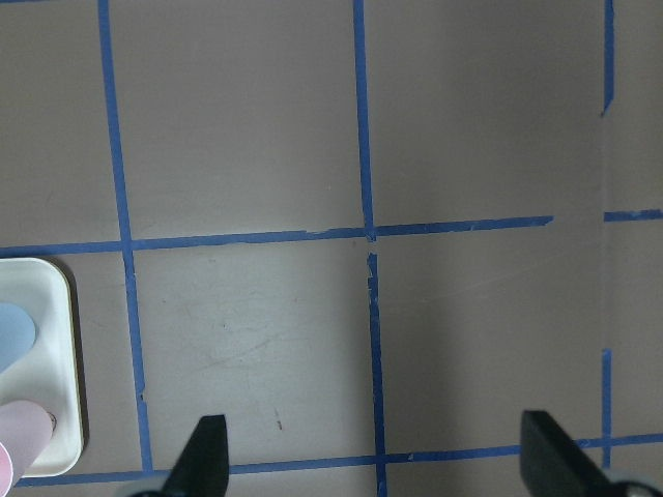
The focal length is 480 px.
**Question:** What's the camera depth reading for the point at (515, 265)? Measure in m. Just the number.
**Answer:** 0.487

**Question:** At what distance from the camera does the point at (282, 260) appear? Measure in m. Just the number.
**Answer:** 0.479

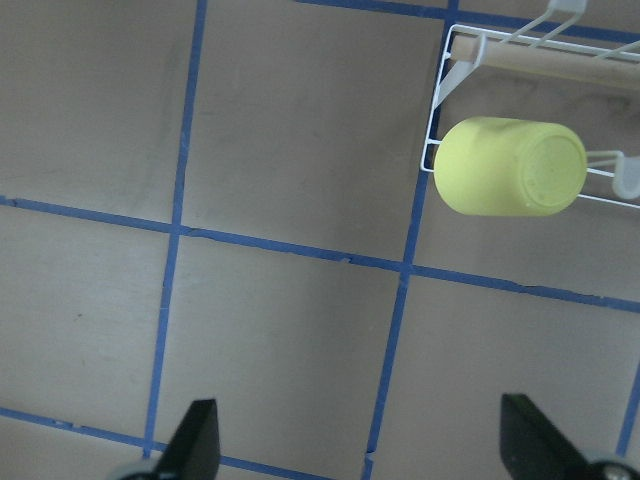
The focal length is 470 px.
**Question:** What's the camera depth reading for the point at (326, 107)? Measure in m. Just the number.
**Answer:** 0.450

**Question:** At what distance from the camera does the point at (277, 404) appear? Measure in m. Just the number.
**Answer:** 0.490

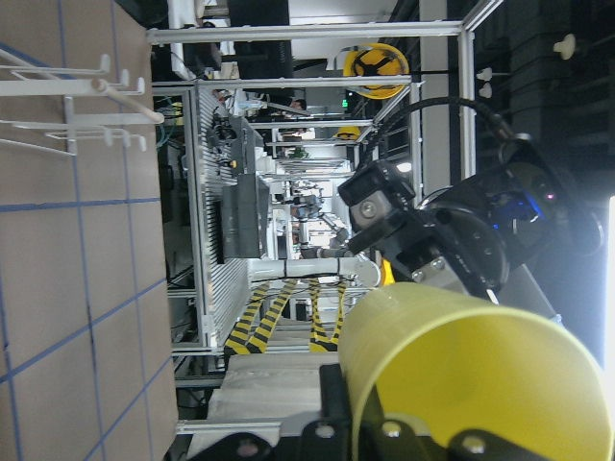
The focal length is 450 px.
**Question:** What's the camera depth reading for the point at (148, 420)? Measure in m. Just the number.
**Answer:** 0.970

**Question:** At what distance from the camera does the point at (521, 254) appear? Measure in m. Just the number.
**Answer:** 0.278

